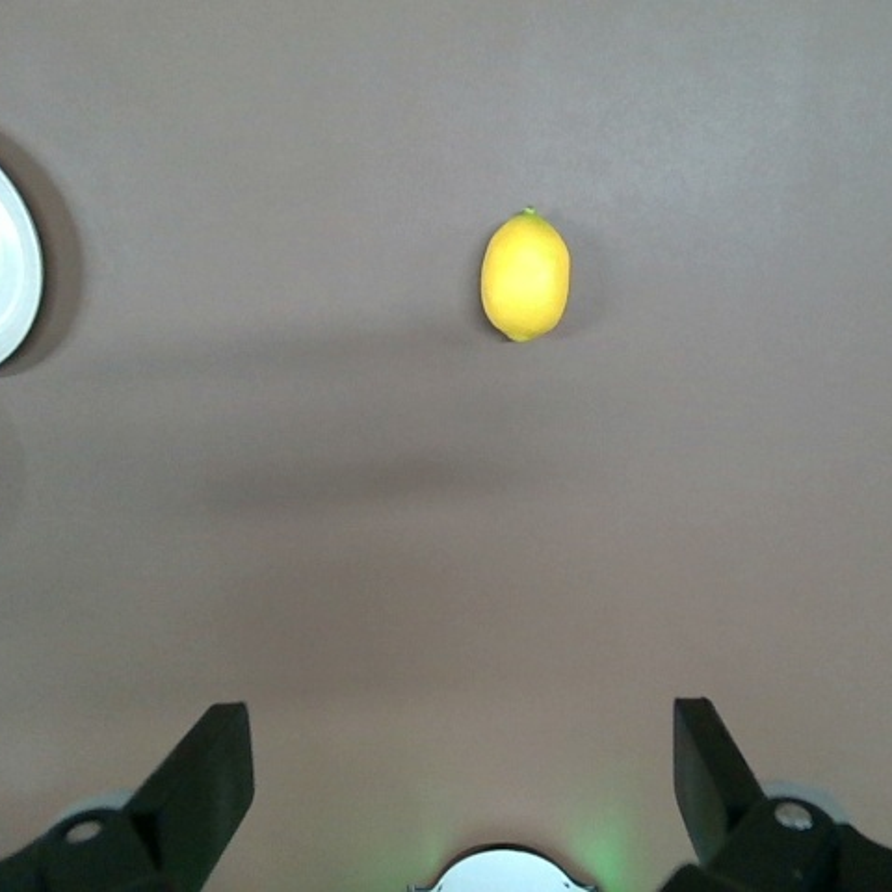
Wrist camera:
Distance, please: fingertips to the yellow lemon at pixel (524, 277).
371 mm

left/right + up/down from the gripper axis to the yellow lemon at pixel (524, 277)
23 mm right, 137 mm up

